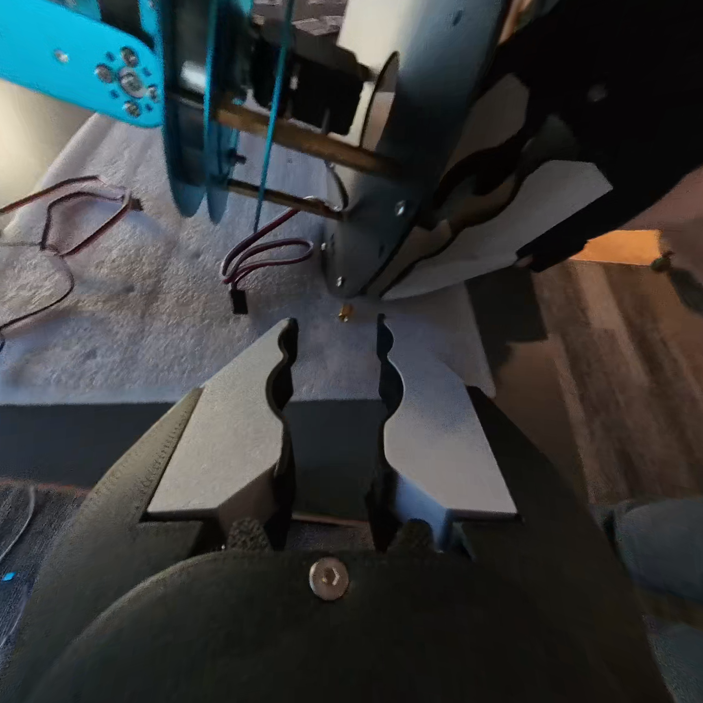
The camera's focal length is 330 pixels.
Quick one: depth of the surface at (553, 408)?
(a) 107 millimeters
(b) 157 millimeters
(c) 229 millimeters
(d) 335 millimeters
(b)
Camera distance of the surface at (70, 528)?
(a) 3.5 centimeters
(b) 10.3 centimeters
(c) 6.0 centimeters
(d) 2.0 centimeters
(c)
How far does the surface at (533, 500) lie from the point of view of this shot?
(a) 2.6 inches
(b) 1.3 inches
(a)
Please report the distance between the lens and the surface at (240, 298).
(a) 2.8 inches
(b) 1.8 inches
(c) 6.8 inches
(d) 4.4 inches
(c)
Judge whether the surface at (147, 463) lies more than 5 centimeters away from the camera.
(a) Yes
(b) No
(a)
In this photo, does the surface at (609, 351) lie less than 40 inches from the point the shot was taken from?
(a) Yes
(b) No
(b)
